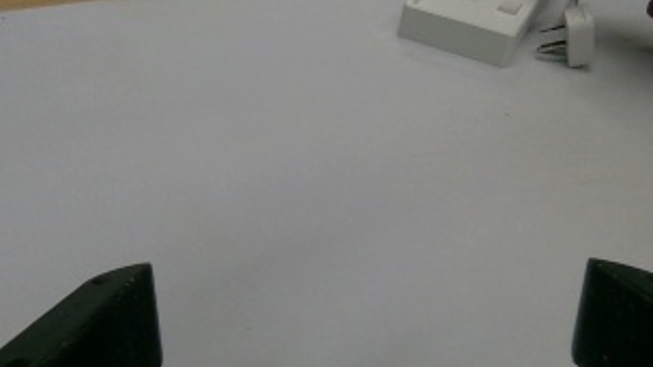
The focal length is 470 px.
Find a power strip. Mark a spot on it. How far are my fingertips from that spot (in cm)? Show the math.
Where the fingertips would meet: at (357, 284), depth ≈ 11.4 cm
Power strip: at (473, 26), depth ≈ 33.3 cm
Forward = object depth - fingertip depth = 33.3 - 11.4 = 21.9 cm
Right of the fingertips ≈ 10.2 cm
Down from the fingertips ≈ -17.1 cm
Straight-line distance = √(forward² + right² + down²) = √(21.9² + 10.2² + (-17.1)²) = 29.6 cm
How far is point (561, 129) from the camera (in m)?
0.293
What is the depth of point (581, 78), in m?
0.340
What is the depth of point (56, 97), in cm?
27.8
